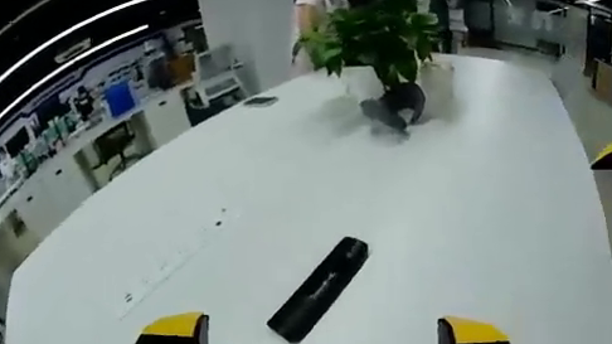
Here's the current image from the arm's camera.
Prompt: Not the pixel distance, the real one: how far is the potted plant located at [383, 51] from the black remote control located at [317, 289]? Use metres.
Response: 0.518 m

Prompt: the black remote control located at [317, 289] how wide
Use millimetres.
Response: 40 mm

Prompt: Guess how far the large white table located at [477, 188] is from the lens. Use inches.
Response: 15.0 in

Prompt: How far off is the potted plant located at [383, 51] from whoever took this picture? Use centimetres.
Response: 54.6 cm

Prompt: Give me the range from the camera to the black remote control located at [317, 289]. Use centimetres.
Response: 27.6 cm

